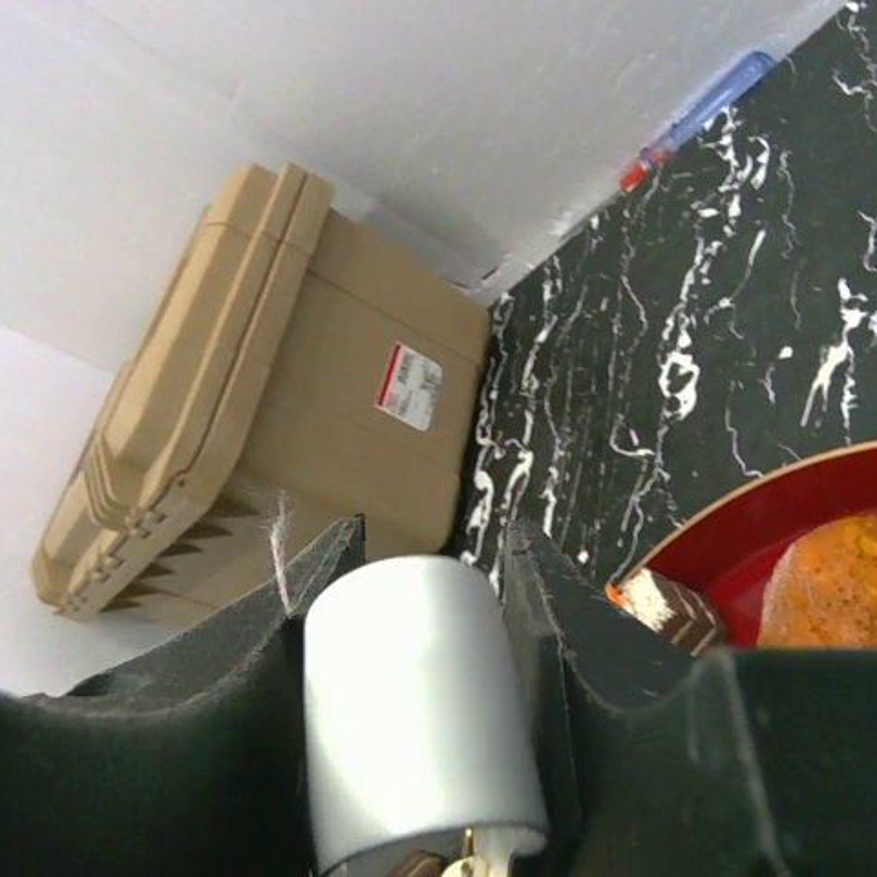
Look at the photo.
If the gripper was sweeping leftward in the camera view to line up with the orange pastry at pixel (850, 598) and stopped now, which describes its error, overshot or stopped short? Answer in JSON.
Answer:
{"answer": "overshot"}
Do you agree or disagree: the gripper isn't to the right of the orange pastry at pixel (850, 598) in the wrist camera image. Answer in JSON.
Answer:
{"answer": "agree"}
